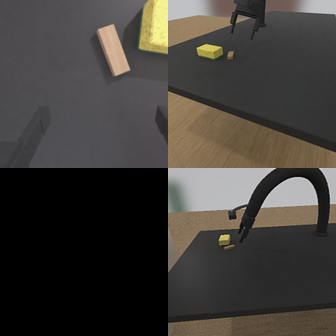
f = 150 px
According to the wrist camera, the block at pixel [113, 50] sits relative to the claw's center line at 3.1 cm up.
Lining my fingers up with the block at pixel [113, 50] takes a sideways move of 1.2 cm right.
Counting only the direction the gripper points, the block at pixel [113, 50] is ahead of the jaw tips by 8.3 cm.
